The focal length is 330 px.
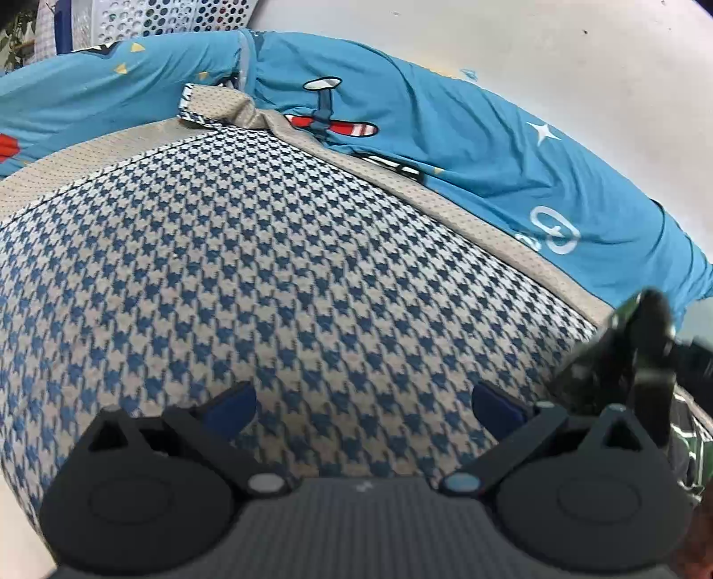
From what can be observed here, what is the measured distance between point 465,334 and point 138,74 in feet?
1.814

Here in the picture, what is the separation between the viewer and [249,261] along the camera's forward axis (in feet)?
0.924

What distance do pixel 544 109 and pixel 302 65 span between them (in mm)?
393

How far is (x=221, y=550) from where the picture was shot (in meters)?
0.040

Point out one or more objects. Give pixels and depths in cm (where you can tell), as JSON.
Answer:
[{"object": "striped shirt", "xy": [695, 441]}, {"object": "houndstooth cloth", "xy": [267, 285], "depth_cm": 26.8}, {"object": "garment", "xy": [468, 147], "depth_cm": 38.8}]

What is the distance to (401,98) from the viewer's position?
405 mm

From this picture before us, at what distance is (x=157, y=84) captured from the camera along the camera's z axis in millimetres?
347

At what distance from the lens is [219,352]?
214mm

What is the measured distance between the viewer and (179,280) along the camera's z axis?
9.66 inches

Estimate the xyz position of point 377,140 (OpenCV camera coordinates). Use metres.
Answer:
(0.020, -0.242, 0.440)

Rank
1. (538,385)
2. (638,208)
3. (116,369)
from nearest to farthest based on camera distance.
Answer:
(116,369)
(538,385)
(638,208)

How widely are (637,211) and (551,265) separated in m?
0.155

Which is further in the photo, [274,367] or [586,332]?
[586,332]

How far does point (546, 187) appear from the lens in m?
0.363

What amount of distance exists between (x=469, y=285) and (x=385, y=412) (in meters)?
0.175

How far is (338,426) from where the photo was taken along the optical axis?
0.208m

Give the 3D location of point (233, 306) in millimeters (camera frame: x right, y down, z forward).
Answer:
(-101, -1, 245)

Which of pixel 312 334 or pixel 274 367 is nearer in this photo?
pixel 274 367
